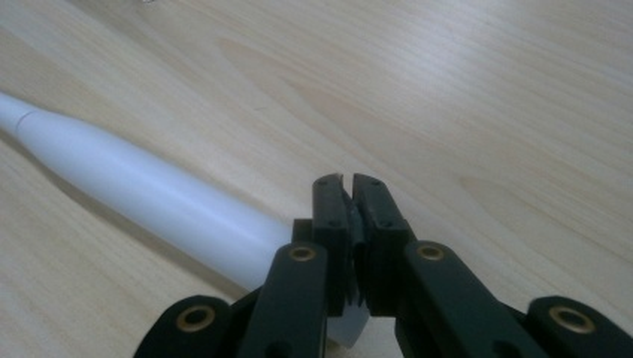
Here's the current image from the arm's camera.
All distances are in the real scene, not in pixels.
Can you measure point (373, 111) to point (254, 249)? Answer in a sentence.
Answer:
My estimate is 103mm.
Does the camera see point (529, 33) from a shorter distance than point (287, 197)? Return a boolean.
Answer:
false
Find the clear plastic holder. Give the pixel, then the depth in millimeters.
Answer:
I can't spot any clear plastic holder.
